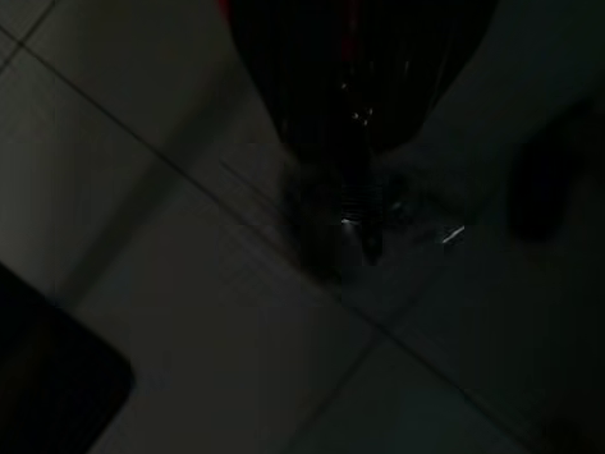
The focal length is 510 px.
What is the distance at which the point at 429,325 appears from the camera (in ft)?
2.224

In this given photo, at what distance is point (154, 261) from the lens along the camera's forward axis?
2.229ft

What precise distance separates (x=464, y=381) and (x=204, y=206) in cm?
42.0

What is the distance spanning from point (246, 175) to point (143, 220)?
0.149 metres

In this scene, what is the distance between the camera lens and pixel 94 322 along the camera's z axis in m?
0.690

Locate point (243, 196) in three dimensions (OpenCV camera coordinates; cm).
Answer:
(-7.7, -4.0, 66.9)

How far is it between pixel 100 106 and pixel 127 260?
0.676ft

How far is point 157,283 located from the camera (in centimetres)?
68.2

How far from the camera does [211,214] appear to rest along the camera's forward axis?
672mm

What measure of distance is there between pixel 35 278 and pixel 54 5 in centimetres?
36.2

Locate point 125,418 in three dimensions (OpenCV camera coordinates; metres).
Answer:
(-0.243, 0.264, 0.704)

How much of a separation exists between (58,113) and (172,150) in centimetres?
16.0

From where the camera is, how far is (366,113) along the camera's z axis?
84mm

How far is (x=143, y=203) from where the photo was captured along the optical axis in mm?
673

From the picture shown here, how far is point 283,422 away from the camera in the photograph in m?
0.699

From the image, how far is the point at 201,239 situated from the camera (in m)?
0.675

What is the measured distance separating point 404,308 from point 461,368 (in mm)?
113

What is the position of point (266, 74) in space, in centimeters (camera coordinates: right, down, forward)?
(-0.5, -2.3, 7.7)
